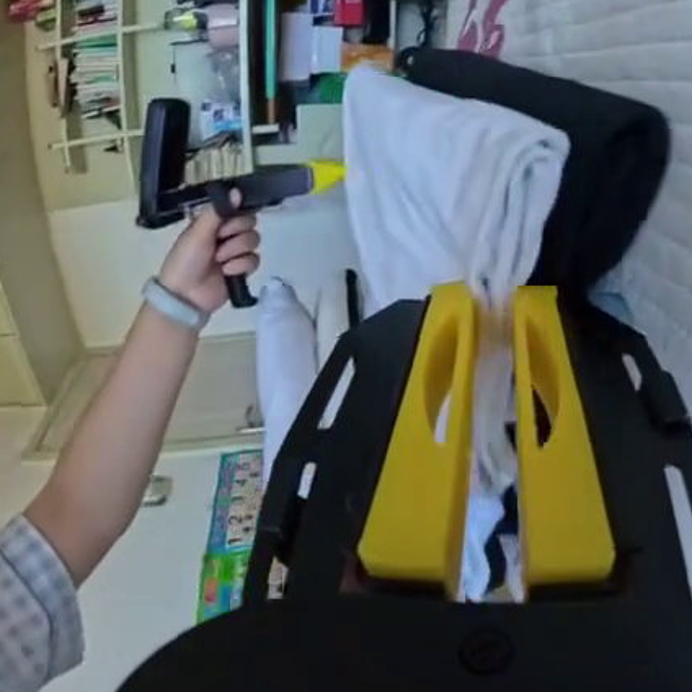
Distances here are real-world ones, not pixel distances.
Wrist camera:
Please give distance of point (283, 128) from point (343, 462). Tell me briefly.

About 6.1 feet apart.

Does the camera see point (392, 451) from a shorter distance than point (178, 501)? (yes/no)

Yes.

Camera-to-point (229, 384) range? Tell me briefly.

About 7.4 feet from the camera.

Estimate how far from the lens point (168, 48) is. Tell me briefly.

Approximately 5.7 feet.

Can you tell if point (283, 128) is closer to the camera than point (343, 462)? (yes/no)

No.

How far is point (229, 384) from point (392, 451)? Tell me briefly.

~7.4 feet

In three-dimensional space, how far apart are point (168, 48) and point (177, 531)? Tell me briefly.

Estimated: 6.2 feet.

Under 8 feet from the camera, point (177, 531)? (yes/no)

Yes.

